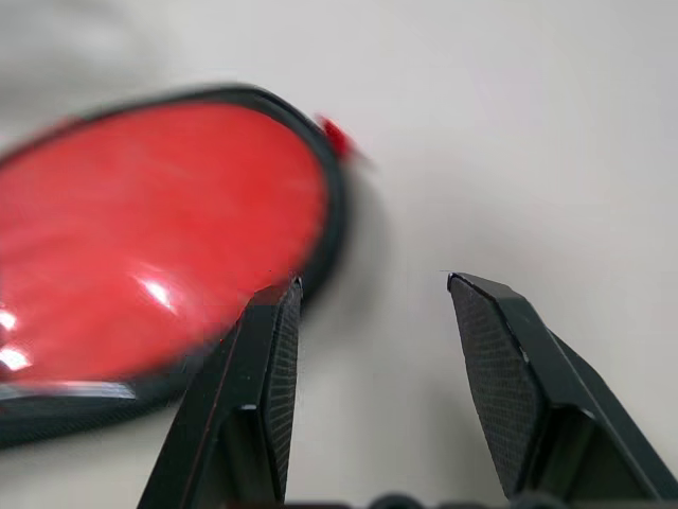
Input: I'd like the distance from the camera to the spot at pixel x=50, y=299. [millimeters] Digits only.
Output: 158
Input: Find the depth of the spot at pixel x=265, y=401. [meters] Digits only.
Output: 0.062
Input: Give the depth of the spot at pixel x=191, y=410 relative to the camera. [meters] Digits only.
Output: 0.061
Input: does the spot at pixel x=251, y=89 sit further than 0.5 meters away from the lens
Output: No.
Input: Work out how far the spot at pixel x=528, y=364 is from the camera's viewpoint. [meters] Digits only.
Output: 0.065
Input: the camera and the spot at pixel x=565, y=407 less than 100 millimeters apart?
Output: Yes.
